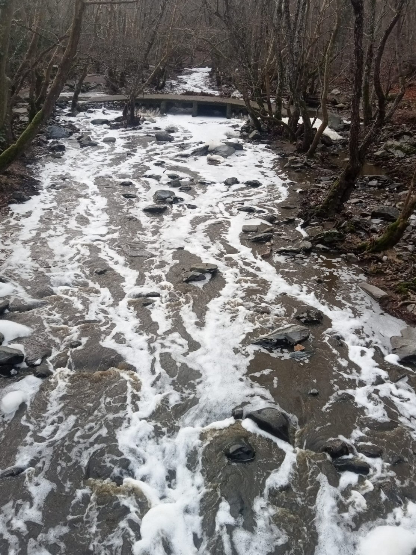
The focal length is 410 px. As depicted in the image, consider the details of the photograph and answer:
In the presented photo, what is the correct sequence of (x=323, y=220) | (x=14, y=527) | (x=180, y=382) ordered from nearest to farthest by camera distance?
(x=14, y=527)
(x=180, y=382)
(x=323, y=220)

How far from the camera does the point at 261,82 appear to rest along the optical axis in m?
18.2

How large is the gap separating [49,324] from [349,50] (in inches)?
766

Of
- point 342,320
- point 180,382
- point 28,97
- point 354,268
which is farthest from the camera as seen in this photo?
point 28,97

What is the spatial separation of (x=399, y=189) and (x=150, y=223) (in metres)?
6.16

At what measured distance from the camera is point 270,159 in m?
13.4

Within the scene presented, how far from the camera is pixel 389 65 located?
12751mm

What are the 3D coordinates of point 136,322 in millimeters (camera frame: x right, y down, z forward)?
(-992, 625, 5685)

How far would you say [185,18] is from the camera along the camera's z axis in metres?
21.9

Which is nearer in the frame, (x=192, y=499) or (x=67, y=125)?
(x=192, y=499)

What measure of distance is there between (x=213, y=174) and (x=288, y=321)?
726 centimetres

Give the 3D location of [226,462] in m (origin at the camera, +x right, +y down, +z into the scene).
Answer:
(0.17, 1.71, 3.82)

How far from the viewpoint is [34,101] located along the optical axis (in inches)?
472

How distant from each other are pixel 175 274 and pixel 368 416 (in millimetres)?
3716

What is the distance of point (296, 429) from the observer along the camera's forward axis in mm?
4166

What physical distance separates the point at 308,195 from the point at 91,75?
71.1ft

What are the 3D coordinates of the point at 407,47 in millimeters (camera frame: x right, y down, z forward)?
(8176, -9412, 16696)

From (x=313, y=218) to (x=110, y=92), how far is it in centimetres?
1774

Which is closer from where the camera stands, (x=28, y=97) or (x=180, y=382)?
(x=180, y=382)

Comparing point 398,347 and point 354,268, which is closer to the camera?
point 398,347

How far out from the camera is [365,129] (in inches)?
344

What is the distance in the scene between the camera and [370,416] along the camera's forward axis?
431 cm

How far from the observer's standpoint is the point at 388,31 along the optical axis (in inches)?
342
